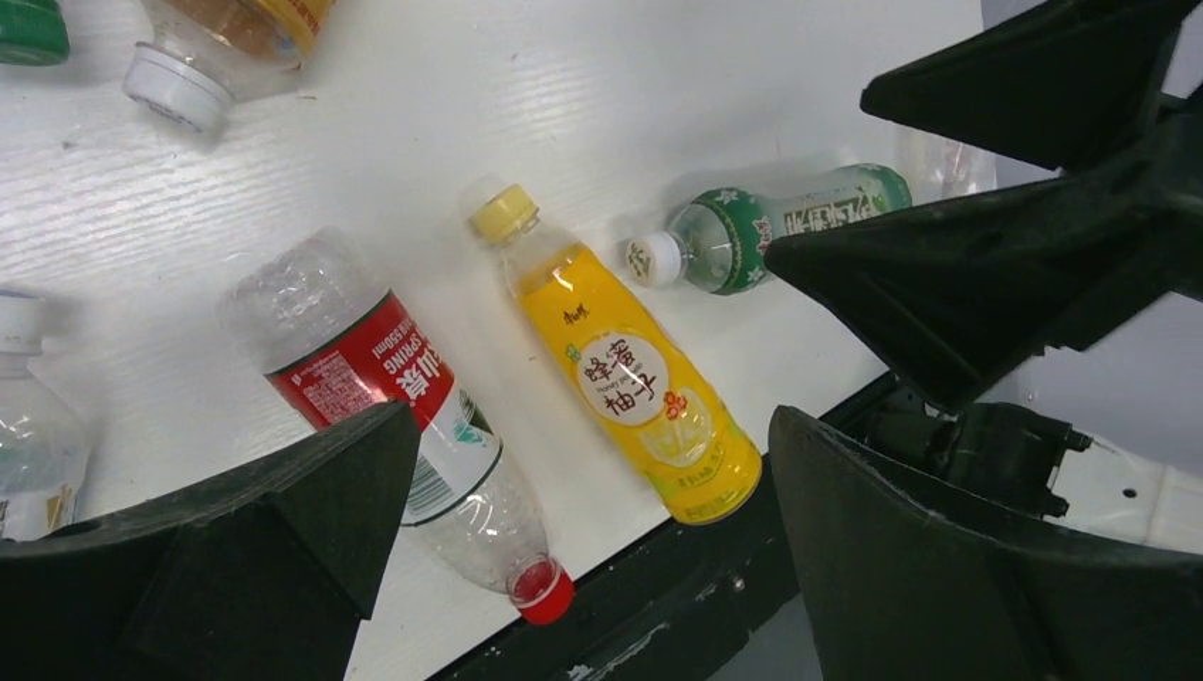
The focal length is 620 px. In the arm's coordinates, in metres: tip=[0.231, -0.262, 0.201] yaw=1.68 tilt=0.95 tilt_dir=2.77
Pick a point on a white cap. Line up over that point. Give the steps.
White cap: at (165, 85)
Spot straight below the gripper: (428, 362)
Offset right in the image ≈ -0.090 m
Offset up in the image ≈ 0.102 m
Image right, in the arm's axes = (cos(yaw), sin(yaw)) = (cos(1.68), sin(1.68)) = (-0.109, 0.994)
Image up, in the arm's axes = (-sin(yaw), cos(yaw)) = (-0.994, -0.109)
Move = offset right × image right + offset up × image up = -0.090 × (-0.109, 0.994) + 0.102 × (-0.994, -0.109) = (-0.092, -0.101) m
New position = tip + move = (0.231, -0.262) + (-0.092, -0.101) = (0.139, -0.363) m
Distance to move = √((-0.092)² + (-0.101)²) = 0.137 m
Lined up to begin with (within 0.02 m)? 0.137 ≥ 0.02, so no
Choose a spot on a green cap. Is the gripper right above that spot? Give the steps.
Green cap: at (36, 46)
Spot straight below the gripper: (428, 362)
Offset right in the image ≈ -0.124 m
Offset up in the image ≈ 0.110 m
Image right, in the arm's axes = (cos(yaw), sin(yaw)) = (cos(1.68), sin(1.68)) = (-0.109, 0.994)
Image up, in the arm's axes = (-sin(yaw), cos(yaw)) = (-0.994, -0.109)
Move = offset right × image right + offset up × image up = -0.124 × (-0.109, 0.994) + 0.110 × (-0.994, -0.109) = (-0.096, -0.135) m
New position = tip + move = (0.231, -0.262) + (-0.096, -0.135) = (0.135, -0.397) m
Distance to move = √((-0.096)² + (-0.135)²) = 0.166 m
Lined up (within 0.02 m)? 0.166 ≥ 0.02, so no
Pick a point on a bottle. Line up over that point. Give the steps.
Bottle: at (657, 407)
Spot straight below the gripper: (428, 362)
Offset right in the image ≈ 0.118 m
Offset up in the image ≈ -0.030 m
Image right, in the arm's axes = (cos(yaw), sin(yaw)) = (cos(1.68), sin(1.68)) = (-0.109, 0.994)
Image up, in the arm's axes = (-sin(yaw), cos(yaw)) = (-0.994, -0.109)
Move = offset right × image right + offset up × image up = 0.118 × (-0.109, 0.994) + (-0.030) × (-0.994, -0.109) = (0.017, 0.121) m
New position = tip + move = (0.231, -0.262) + (0.017, 0.121) = (0.248, -0.141) m
Distance to move = √(0.017² + 0.121²) = 0.122 m
Lined up to begin with (within 0.02 m)? 0.122 ≥ 0.02, so no
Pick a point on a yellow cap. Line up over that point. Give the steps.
Yellow cap: at (511, 209)
Spot straight below the gripper: (428, 362)
Offset right in the image ≈ 0.048 m
Offset up in the image ≈ 0.071 m
Image right, in the arm's axes = (cos(yaw), sin(yaw)) = (cos(1.68), sin(1.68)) = (-0.109, 0.994)
Image up, in the arm's axes = (-sin(yaw), cos(yaw)) = (-0.994, -0.109)
Move = offset right × image right + offset up × image up = 0.048 × (-0.109, 0.994) + 0.071 × (-0.994, -0.109) = (-0.076, 0.040) m
New position = tip + move = (0.231, -0.262) + (-0.076, 0.040) = (0.155, -0.222) m
Distance to move = √((-0.076)² + 0.040²) = 0.086 m
Lined up to begin with (within 0.02 m)? 0.086 ≥ 0.02, so no
